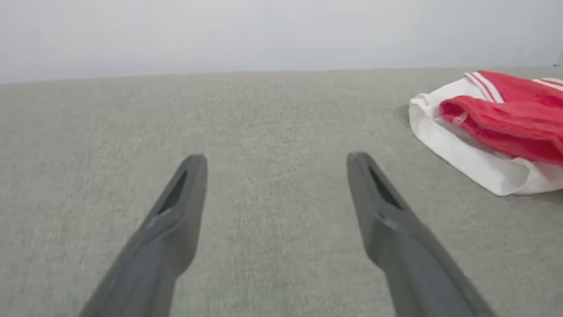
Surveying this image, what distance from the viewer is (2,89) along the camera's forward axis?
12.97 inches

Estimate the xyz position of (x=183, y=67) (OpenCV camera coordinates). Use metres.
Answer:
(-0.139, -0.128, 0.484)

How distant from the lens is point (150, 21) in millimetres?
431

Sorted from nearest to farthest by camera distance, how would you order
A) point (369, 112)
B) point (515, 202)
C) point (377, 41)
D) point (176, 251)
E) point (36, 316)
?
point (176, 251) < point (36, 316) < point (515, 202) < point (369, 112) < point (377, 41)

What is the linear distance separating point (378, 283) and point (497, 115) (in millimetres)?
147

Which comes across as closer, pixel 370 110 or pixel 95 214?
pixel 95 214

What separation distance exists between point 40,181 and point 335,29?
0.410 metres

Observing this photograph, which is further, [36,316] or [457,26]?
[457,26]

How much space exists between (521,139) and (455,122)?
0.047 metres

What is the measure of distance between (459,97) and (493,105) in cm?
2.5

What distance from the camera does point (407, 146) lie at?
0.912 ft

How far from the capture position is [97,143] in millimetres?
269

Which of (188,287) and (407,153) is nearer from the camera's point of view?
(188,287)

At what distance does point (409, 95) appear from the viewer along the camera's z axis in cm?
33.7

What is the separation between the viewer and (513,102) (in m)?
0.279

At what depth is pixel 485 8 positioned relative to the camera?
0.540 meters

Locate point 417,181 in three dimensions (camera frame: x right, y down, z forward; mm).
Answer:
(93, 16, 249)

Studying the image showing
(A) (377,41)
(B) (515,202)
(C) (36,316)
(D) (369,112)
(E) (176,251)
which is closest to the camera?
(E) (176,251)

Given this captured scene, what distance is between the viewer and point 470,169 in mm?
251

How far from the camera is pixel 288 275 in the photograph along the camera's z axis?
0.196m

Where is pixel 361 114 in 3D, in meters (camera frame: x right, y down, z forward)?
(0.069, -0.038, 0.308)

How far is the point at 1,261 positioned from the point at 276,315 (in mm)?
151

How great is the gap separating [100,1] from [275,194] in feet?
1.125
